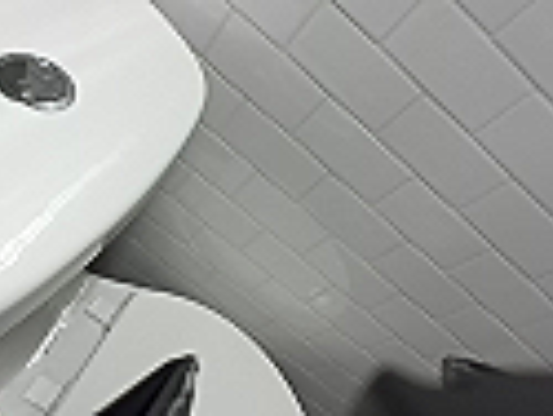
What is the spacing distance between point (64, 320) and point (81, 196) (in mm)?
348

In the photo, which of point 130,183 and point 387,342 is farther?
point 387,342

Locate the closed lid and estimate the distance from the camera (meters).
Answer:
(227, 365), 0.678 meters

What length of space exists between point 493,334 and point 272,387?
1.224 feet

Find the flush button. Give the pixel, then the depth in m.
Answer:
(33, 81), 0.377 m

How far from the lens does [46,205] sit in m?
0.331

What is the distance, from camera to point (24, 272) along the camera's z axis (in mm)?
307

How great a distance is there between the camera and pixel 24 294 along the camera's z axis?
305 mm

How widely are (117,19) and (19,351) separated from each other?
0.479m

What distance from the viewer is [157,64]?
0.457m

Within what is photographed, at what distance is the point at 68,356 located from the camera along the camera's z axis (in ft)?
1.877

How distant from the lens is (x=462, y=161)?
0.524 metres

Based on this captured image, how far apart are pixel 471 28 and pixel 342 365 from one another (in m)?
0.627

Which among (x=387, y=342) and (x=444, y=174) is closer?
(x=444, y=174)

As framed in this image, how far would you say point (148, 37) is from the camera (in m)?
0.465

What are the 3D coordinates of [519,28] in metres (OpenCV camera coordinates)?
(0.252, -0.186, 0.432)

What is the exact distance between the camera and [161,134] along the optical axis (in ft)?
1.389

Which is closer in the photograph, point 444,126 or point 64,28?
point 64,28

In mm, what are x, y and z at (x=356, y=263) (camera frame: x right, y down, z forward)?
(129, 91, 658)
